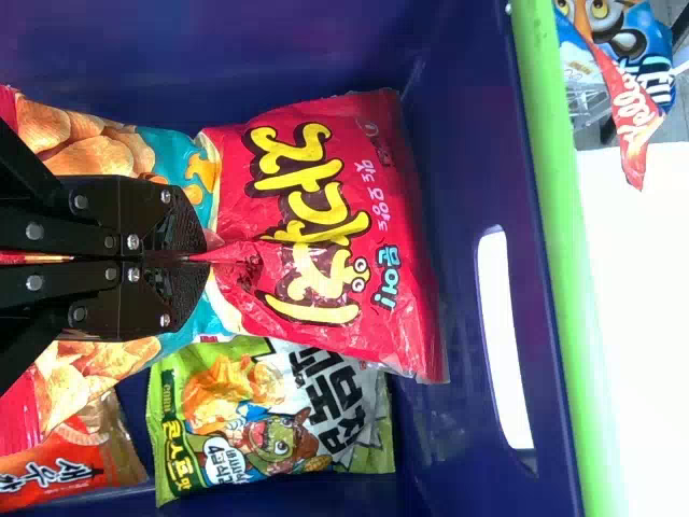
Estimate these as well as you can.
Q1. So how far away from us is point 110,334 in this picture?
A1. Estimated at 0.122 m.

